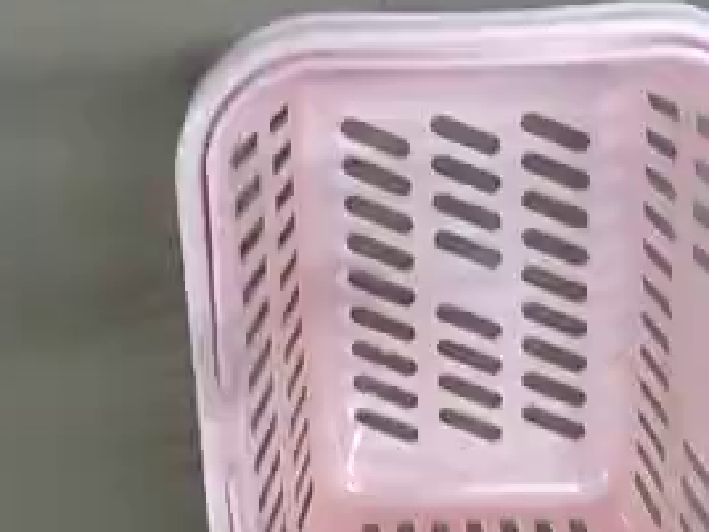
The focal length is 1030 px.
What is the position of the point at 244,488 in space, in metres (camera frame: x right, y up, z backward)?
(-0.039, -0.079, -0.371)

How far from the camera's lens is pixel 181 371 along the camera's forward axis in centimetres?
51.2

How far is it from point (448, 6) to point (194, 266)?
0.188 metres

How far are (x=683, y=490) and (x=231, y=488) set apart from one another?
18.9 cm

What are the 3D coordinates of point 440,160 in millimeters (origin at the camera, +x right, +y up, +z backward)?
(40, 49, -472)

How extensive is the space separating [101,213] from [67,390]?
0.096 meters

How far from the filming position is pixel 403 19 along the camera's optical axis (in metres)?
0.314

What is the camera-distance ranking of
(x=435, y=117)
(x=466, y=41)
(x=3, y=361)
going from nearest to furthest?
1. (x=466, y=41)
2. (x=435, y=117)
3. (x=3, y=361)

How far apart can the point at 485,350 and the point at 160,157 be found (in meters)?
0.181

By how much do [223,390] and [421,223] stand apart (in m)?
0.164

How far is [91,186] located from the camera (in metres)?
0.485

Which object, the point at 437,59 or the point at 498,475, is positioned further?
the point at 498,475

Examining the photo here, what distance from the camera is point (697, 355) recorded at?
1.296ft

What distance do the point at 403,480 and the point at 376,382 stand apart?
0.056 metres

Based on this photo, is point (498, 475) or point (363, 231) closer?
point (363, 231)

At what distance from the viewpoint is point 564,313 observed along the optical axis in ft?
1.614

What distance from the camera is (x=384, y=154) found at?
47.3cm

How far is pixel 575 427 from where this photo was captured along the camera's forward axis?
511mm

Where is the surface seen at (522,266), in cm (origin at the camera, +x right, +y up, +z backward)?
(7.9, 0.0, -48.5)

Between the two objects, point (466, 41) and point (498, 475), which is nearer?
point (466, 41)

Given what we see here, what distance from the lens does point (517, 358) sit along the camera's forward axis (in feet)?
1.641

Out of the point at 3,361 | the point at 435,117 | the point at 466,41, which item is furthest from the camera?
the point at 3,361

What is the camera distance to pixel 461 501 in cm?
52.2
